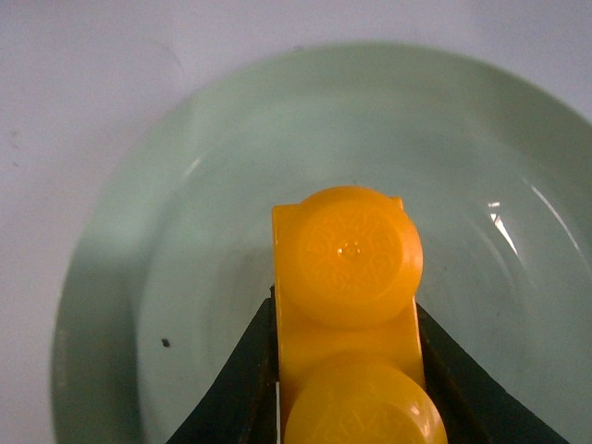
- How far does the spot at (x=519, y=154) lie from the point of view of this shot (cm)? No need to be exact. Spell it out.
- thirteen centimetres
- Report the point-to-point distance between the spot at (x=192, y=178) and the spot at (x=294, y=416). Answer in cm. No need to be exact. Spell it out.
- nine centimetres
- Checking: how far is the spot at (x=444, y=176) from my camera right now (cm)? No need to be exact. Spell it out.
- thirteen centimetres
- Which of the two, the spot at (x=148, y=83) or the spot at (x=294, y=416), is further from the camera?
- the spot at (x=148, y=83)
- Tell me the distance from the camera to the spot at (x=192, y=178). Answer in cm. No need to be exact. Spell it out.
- thirteen centimetres
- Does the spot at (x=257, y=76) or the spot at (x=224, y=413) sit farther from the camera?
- the spot at (x=257, y=76)
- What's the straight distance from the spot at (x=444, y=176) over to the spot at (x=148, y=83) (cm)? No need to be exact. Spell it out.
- twelve centimetres
